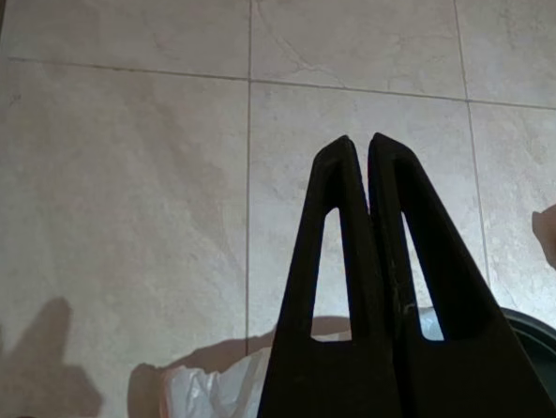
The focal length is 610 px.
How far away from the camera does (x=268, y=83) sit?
80.5cm

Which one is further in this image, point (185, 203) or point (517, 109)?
point (517, 109)

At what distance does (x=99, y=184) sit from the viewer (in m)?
0.721

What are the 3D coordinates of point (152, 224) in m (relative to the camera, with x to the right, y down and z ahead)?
(-0.145, 0.018, 0.718)

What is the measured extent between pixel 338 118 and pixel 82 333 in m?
0.406

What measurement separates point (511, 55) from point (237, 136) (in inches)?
17.16

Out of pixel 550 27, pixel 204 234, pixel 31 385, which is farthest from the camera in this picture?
pixel 550 27

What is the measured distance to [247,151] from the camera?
76.9 centimetres

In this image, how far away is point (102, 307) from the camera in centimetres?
68.0

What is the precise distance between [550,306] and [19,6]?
2.524 feet

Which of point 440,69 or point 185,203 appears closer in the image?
point 185,203

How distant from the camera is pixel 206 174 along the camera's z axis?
749mm

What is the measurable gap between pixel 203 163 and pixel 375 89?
0.260 meters

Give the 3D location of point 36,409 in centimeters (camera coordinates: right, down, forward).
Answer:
(-24.4, 20.1, 63.8)

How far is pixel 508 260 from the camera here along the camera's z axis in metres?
0.776

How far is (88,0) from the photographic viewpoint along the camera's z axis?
79.5cm

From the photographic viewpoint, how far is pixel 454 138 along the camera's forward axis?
0.825 meters

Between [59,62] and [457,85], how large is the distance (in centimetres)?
53.1

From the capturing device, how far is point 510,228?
31.16 inches

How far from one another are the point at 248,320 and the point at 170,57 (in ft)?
1.148

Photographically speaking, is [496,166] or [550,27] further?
[550,27]

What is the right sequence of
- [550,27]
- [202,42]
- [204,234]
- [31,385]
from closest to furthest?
[31,385] < [204,234] < [202,42] < [550,27]

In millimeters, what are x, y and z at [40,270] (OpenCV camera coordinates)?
(-257, 66, 679)
